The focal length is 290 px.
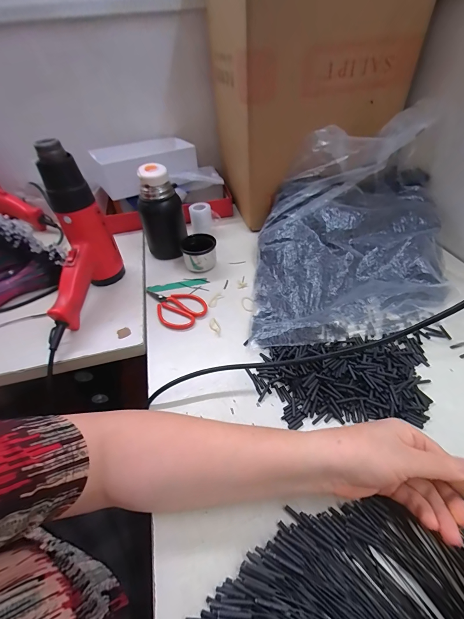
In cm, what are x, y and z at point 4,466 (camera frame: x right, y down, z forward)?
(-16.6, 11.5, 21.2)

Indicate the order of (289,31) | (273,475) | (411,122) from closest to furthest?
(273,475), (289,31), (411,122)

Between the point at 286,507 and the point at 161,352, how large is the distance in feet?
0.852

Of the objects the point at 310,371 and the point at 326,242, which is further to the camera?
the point at 326,242

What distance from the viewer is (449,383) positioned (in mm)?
376

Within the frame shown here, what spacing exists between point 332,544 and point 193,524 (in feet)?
0.426

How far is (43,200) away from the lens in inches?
28.36

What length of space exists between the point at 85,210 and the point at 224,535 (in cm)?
47.5

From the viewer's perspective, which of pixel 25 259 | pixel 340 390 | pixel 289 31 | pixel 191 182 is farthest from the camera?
pixel 191 182

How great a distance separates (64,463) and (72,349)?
0.247 meters

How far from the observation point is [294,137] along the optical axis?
0.562 meters

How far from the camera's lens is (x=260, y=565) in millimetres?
248

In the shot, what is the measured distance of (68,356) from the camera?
44.2 centimetres

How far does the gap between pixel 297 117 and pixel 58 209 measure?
0.453 metres

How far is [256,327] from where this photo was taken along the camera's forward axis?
1.452 feet

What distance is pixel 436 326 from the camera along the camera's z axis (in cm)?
43.4

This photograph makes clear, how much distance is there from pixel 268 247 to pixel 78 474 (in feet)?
1.428

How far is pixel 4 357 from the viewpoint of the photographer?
20.22 inches

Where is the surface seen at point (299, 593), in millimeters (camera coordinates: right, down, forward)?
(55, 232, 238)

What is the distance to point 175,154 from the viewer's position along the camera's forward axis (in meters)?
0.680

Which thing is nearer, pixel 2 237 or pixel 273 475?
pixel 273 475

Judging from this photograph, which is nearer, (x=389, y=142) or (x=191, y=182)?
(x=389, y=142)

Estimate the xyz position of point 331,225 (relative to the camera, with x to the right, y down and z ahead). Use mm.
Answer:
(175, -147, 510)
